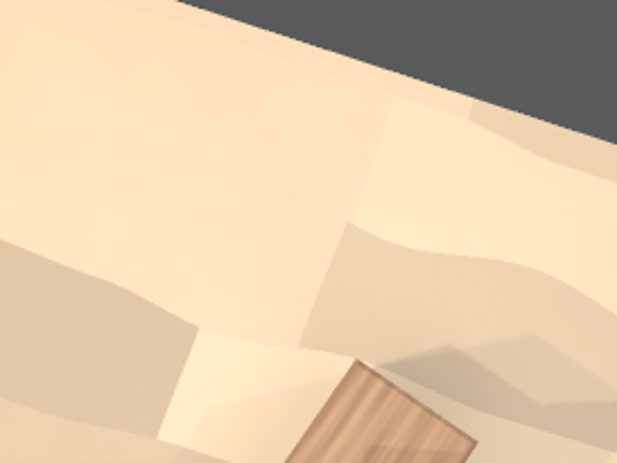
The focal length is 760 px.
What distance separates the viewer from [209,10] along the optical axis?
30.1 centimetres

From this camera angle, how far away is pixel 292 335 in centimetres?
26.7

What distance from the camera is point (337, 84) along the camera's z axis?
0.289m

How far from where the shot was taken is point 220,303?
10.72 inches

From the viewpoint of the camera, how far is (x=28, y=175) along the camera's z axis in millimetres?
289

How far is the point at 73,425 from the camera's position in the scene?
265mm

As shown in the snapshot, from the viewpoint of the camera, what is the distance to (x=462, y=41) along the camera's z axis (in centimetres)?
29.1

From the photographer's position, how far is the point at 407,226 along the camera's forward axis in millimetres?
274
